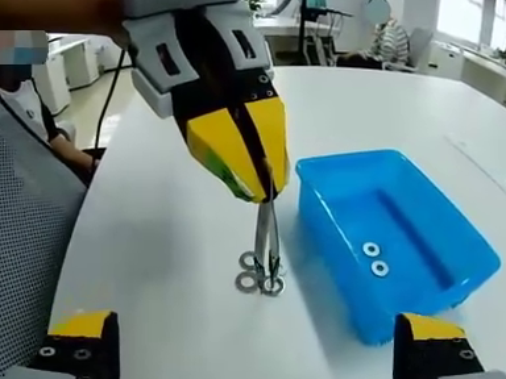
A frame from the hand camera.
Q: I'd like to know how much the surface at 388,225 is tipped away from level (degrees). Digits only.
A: 2
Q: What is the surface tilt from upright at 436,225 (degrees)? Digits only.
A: 7
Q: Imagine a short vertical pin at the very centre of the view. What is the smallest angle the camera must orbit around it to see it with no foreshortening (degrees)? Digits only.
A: 38
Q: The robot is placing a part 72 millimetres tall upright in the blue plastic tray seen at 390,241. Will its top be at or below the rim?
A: No.
